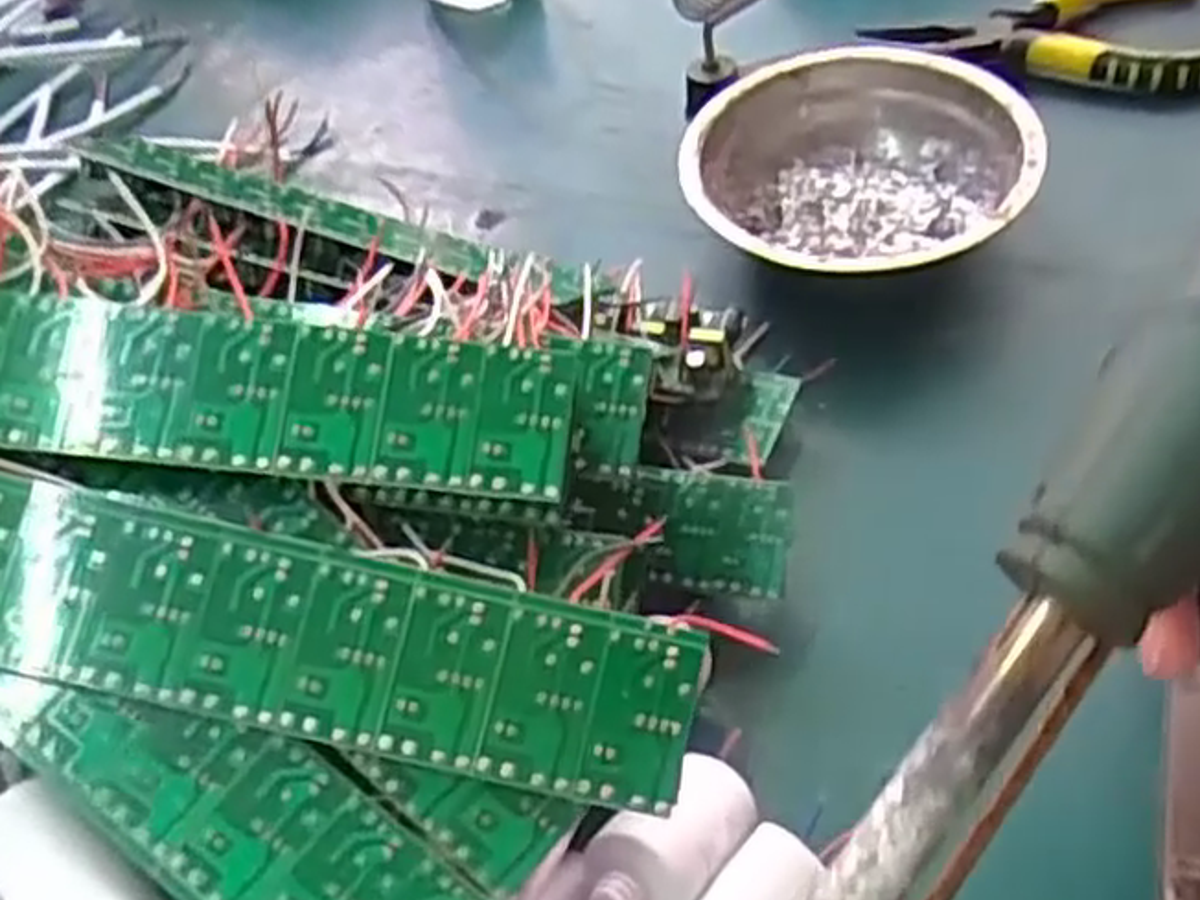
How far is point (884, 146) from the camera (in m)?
0.453
